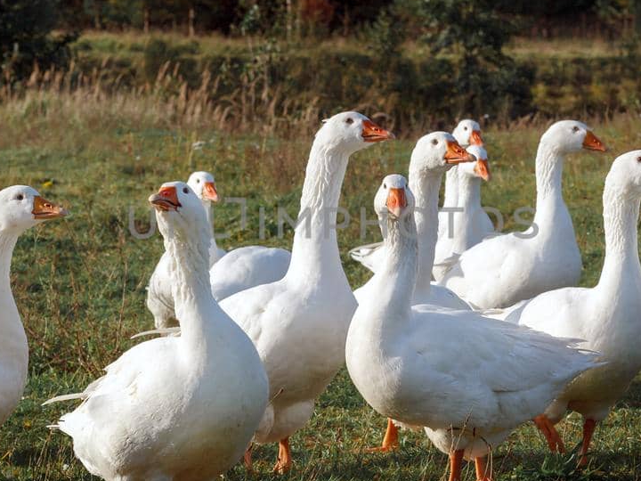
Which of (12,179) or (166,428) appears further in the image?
(12,179)

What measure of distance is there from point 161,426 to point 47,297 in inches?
195

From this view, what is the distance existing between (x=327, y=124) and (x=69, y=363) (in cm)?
257

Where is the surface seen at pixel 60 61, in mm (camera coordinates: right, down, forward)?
(-5301, -3649, 25170)

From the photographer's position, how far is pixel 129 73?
90.5 ft

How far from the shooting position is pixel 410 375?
6.07m

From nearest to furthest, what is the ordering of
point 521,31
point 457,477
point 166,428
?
point 166,428
point 457,477
point 521,31

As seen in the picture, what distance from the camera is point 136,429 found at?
16.8 feet

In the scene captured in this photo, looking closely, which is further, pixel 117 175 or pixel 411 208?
pixel 117 175

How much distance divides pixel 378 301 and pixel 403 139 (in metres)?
15.5

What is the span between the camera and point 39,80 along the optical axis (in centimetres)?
2384

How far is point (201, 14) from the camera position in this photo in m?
37.3

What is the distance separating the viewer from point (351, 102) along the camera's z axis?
2501 cm

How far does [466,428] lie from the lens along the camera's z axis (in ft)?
20.5

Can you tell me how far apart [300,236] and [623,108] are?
68.0 feet

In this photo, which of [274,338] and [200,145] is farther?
[200,145]

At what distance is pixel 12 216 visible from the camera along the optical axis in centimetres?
585

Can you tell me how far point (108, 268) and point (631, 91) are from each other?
17.9 meters

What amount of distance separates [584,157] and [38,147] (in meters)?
7.68

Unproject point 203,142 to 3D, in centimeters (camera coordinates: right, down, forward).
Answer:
(-154, -128, 1618)

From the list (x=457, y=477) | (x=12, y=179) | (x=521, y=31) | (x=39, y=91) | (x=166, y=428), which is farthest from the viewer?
(x=521, y=31)

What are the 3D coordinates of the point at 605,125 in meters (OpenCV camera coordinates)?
(4.81, -1.94, 20.70)

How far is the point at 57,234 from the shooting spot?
12.1 meters
